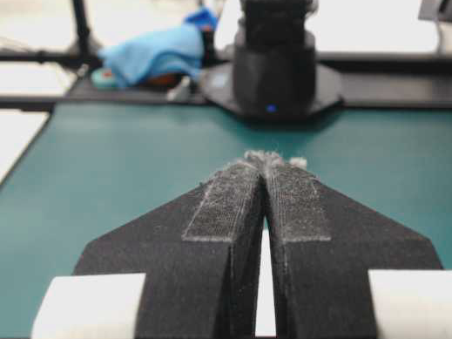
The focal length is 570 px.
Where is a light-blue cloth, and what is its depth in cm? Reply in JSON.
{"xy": [158, 53], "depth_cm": 85.3}
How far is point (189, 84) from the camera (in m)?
0.861
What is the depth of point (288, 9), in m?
0.705
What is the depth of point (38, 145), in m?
0.732
